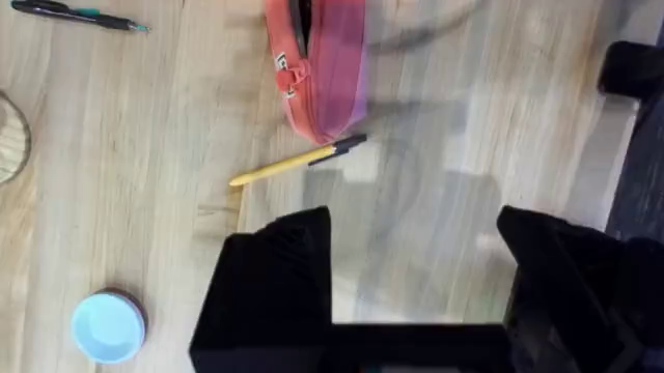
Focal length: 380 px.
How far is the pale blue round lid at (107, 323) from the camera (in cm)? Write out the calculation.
Real size ≈ 8.1 cm
Edges: (83, 299), (136, 352)
Size in the image = √((136 - 83)² + (352 - 299)²) = 75 px
Depth = focal length × real size / size in the image = 380 × 8.1 / 75 = 41.0 cm
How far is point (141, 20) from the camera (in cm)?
38.4
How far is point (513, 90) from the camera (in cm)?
35.9
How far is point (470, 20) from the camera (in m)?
0.356
